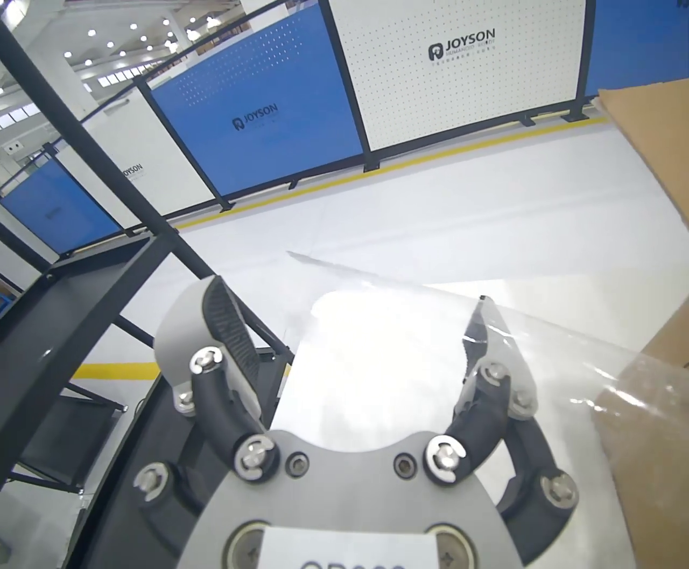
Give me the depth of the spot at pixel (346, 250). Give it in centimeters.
142.0
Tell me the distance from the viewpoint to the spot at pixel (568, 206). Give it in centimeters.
113.4
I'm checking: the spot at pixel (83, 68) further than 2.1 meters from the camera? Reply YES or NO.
YES
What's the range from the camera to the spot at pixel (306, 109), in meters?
1.749
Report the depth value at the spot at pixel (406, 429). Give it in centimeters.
22.8
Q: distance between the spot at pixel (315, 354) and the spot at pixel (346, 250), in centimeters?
114.1
